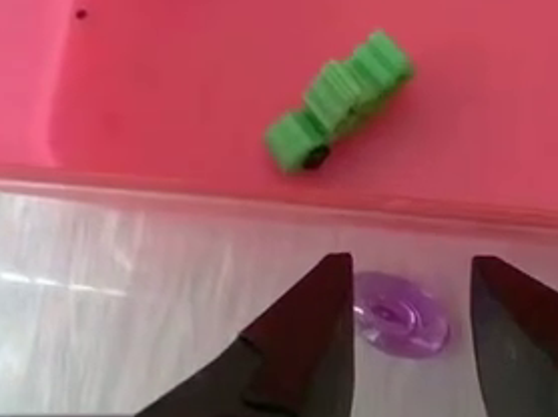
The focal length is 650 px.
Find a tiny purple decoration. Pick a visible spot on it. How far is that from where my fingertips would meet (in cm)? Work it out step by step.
Where the fingertips would meet: pixel (415, 284), depth ≈ 11.0 cm
Tiny purple decoration: pixel (400, 317), depth ≈ 13.3 cm
Forward = object depth - fingertip depth = 13.3 - 11.0 = 2.3 cm
Right of the fingertips ≈ -0.1 cm
Down from the fingertips ≈ 1.1 cm
Total distance = sqrt(forward^2 + right^2 + down^2) = sqrt(2.3^2 + (-0.1)^2 + 1.1^2) = 2.6 cm
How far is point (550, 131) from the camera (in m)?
0.137
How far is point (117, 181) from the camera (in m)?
0.077
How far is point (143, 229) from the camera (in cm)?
14.5
